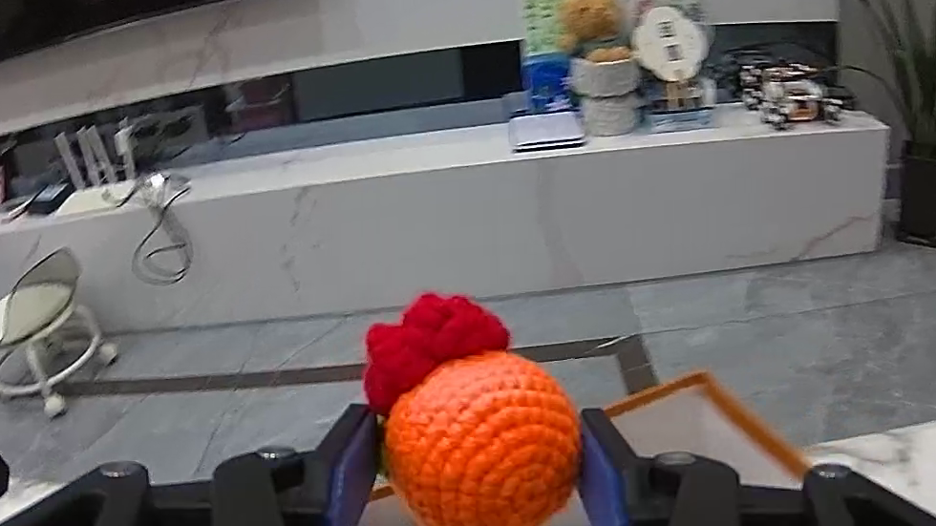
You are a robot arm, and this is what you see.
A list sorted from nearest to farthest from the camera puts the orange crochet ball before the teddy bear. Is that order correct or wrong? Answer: Correct
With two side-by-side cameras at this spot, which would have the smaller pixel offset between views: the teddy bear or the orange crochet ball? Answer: The teddy bear
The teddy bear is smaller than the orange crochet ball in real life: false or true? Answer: False
